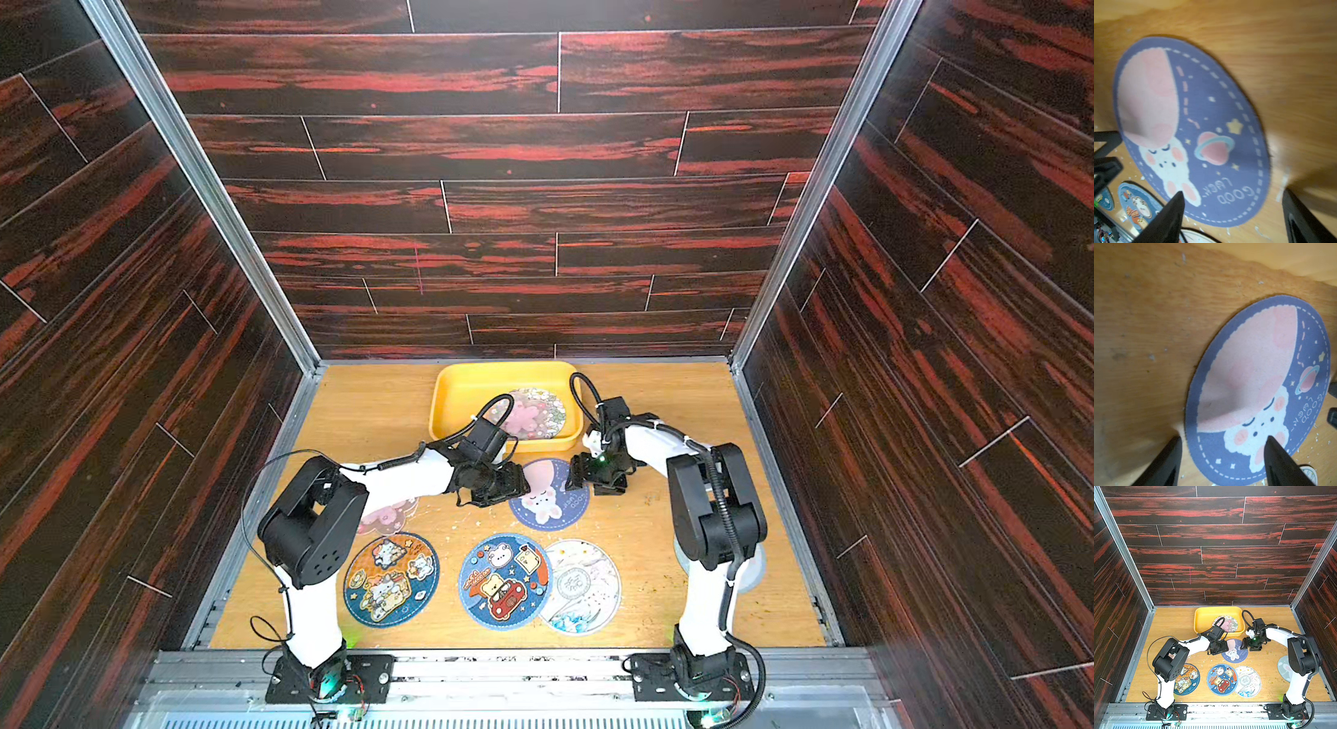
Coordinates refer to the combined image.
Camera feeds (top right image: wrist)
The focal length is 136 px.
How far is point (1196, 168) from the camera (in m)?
0.126
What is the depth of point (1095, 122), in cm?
19.3
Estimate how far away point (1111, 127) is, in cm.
17.6
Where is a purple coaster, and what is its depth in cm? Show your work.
Location: (1201, 126)
Edge pixels: (1132, 45), (1251, 218)
Span in the image = sqrt((1251 - 1132)^2 + (218 - 45)^2) = 210 px
True span: about 16.6 cm
Distance from the camera = focal length * true span / span in the image = 136 * 16.6 / 210 = 10.8 cm
